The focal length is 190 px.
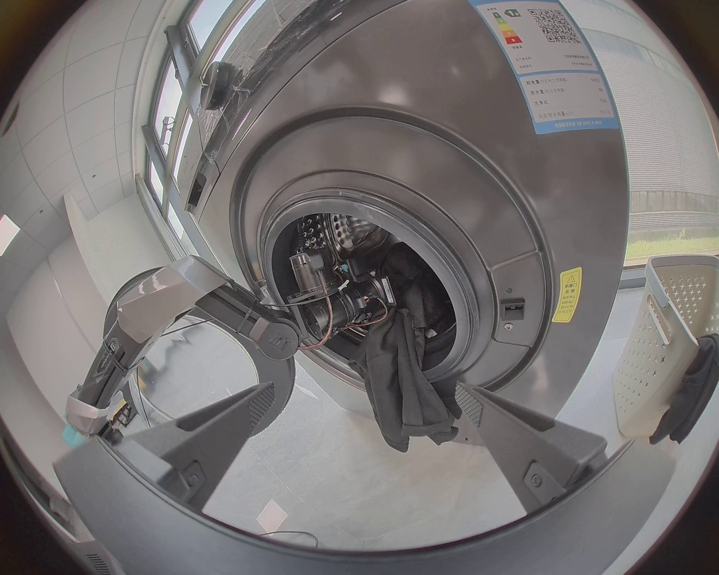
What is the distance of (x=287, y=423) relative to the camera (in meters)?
0.658

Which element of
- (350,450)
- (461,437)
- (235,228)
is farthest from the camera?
(350,450)

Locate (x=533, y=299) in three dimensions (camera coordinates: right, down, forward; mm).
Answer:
(146, 10, 130)

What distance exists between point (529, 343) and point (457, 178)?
0.169m

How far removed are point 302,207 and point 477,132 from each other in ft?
0.540

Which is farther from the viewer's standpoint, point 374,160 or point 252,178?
point 252,178

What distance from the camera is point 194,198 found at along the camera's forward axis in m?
0.272

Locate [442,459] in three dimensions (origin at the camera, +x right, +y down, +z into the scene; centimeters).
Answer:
(21.0, 43.8, 37.2)

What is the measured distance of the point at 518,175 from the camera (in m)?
0.088

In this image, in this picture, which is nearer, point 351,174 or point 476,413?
point 476,413

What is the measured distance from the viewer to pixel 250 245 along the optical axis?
283 mm

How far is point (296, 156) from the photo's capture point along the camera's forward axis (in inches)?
6.23

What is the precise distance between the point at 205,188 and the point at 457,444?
76.8 cm

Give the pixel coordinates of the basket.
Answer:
[660, 343]

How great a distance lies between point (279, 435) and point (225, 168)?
0.859 metres

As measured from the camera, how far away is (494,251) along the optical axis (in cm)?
13.2

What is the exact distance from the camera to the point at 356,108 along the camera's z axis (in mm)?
107

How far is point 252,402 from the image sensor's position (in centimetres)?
7.5
